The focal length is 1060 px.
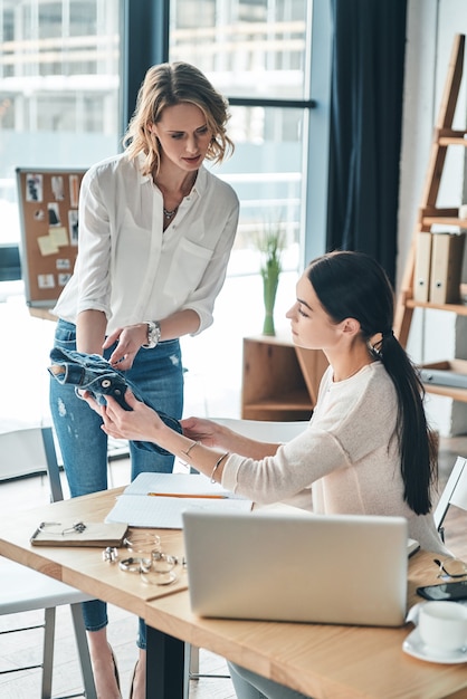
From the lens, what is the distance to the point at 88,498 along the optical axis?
2154mm

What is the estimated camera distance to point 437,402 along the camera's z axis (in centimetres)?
561

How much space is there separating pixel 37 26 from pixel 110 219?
2.15 meters

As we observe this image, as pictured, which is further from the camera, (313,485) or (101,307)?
(101,307)

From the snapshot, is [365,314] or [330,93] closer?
[365,314]

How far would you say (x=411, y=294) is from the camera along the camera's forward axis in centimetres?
498

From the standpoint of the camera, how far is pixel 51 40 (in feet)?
14.6

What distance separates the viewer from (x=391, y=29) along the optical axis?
538 cm

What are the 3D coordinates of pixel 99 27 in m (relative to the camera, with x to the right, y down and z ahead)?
(-0.58, -1.40, 4.60)

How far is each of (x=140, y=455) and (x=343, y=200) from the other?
124 inches

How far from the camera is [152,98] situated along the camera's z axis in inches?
96.9

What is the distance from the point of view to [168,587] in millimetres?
1708

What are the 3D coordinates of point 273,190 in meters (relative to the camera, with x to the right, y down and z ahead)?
(0.21, -0.82, 5.48)

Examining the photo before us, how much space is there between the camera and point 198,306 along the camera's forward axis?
2.70 m

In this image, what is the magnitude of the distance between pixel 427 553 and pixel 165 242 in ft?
3.65

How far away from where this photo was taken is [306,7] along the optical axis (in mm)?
5430

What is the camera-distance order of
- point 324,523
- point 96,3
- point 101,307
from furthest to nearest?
1. point 96,3
2. point 101,307
3. point 324,523

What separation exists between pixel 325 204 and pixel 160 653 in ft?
12.8

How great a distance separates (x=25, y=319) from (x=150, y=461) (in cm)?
223

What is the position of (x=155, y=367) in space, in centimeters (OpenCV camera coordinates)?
(-19, 5, 264)

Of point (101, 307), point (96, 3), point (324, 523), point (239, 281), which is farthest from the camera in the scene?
point (239, 281)

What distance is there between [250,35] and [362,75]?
0.59 metres
